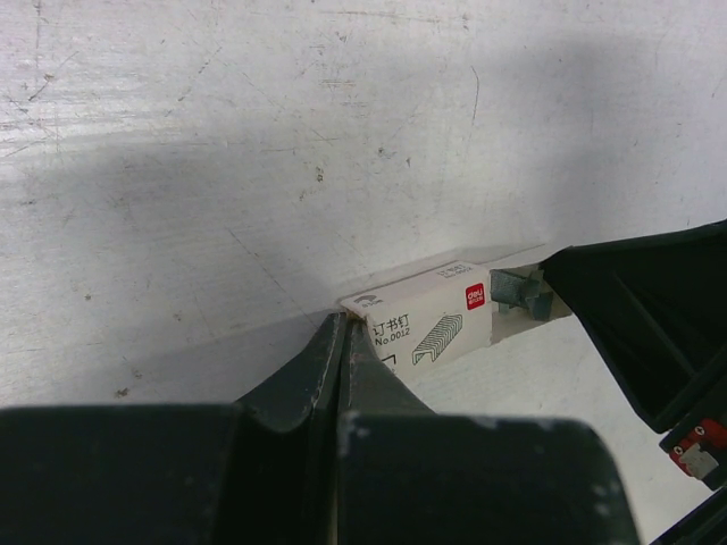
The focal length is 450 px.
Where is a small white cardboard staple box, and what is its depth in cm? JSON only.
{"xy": [427, 318], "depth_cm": 14.7}
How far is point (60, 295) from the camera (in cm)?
11.3
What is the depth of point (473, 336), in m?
0.160
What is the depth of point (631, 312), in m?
0.151
